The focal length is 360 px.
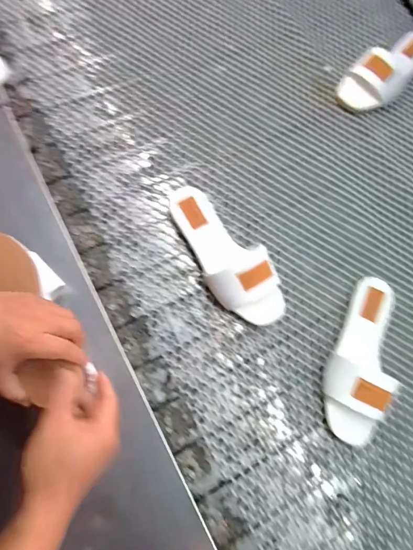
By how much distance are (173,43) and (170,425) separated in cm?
70.6

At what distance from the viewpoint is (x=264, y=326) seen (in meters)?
0.566

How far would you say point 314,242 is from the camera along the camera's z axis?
619 millimetres

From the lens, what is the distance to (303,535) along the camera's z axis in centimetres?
49.6

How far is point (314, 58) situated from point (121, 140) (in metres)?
0.429

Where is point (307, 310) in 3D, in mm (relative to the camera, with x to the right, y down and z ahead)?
(166, 59, 587)

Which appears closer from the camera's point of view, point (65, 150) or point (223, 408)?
point (223, 408)

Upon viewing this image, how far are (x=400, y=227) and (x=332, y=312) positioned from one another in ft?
0.695

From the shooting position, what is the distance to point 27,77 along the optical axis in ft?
2.068

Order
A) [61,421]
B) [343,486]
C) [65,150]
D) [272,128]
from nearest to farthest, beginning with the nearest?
1. [61,421]
2. [343,486]
3. [65,150]
4. [272,128]

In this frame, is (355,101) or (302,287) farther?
(355,101)

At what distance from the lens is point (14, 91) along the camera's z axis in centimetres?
61.5

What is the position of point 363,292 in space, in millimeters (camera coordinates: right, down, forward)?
(259, 28, 588)

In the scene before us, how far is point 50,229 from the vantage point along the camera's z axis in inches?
21.62

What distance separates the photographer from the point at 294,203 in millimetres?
635

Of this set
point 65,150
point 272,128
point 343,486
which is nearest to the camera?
point 343,486

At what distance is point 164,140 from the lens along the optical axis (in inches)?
25.12

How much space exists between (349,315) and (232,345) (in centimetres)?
20.3

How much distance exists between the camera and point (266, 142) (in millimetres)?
664

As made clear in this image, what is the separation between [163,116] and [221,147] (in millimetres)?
122

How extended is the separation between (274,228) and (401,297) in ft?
0.812

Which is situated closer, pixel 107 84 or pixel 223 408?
pixel 223 408

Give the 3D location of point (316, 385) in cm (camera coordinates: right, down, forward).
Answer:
(17.1, 17.1, 55.1)
